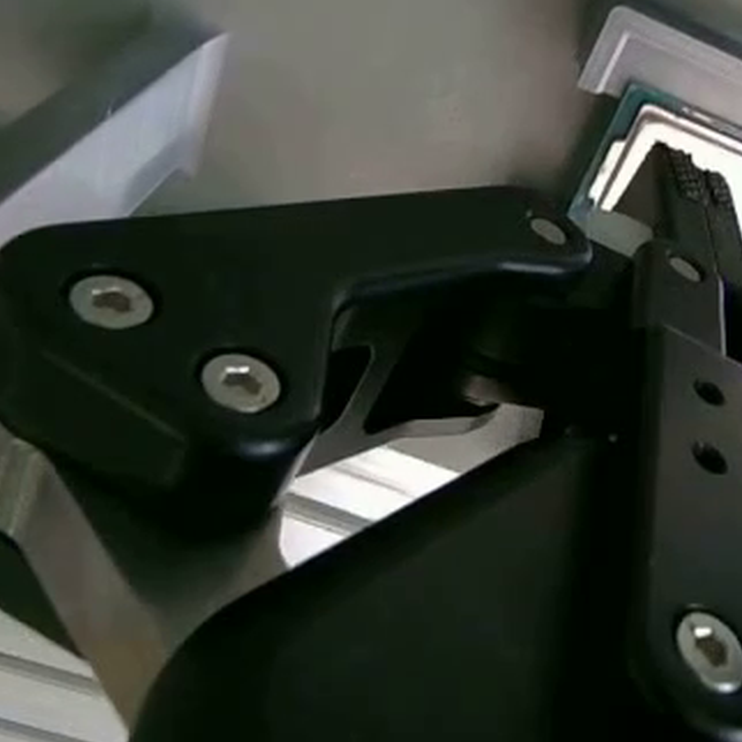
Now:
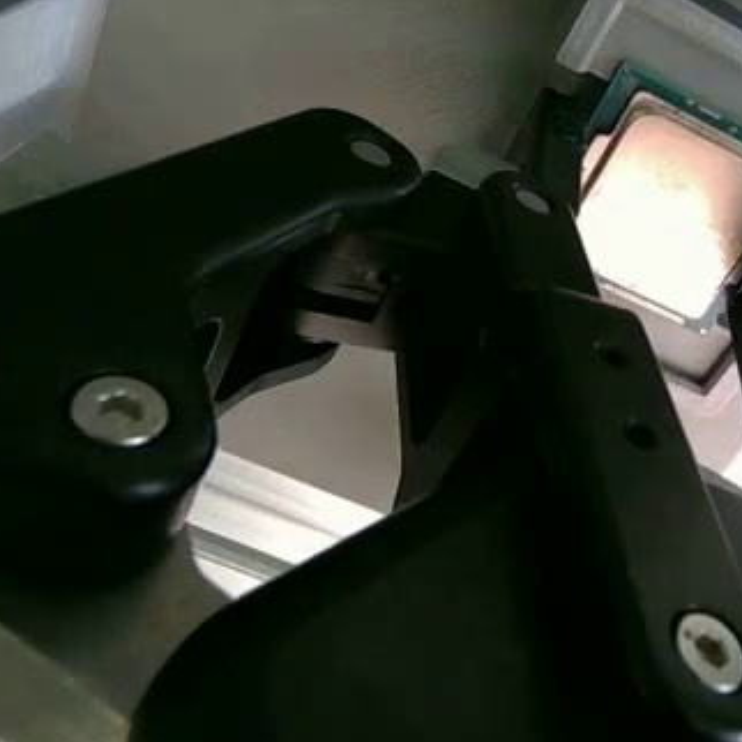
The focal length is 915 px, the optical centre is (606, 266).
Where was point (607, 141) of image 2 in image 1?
[622, 146]
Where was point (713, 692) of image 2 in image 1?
on the gripper
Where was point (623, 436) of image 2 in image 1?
on the gripper
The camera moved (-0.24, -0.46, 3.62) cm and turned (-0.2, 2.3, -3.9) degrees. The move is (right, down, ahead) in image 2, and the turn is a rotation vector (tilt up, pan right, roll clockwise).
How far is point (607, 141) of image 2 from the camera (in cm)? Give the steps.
Same point in image 1: (622, 146)
Lens distortion: small
Corrected for the turn = (622, 146) rotated by (0.2, -2.3, 3.9) degrees = (594, 143)
Disparity in x = 594 - 607 = -13 px
Pixels from centre = 594 - 606 = -12 px
Depth = (focal length * move right - pixels from centre * move ahead) / disparity = (915 * (-0.24) - (-12) * 3.62) / (-13) = (-219.6 - (-43.44)) / (-13) = -176.16 / (-13) = 13.6 cm
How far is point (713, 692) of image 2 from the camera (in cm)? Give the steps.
Same point in image 1: it moves with the camera, so can't triangulate
Estimated depth ~ 6.1 cm
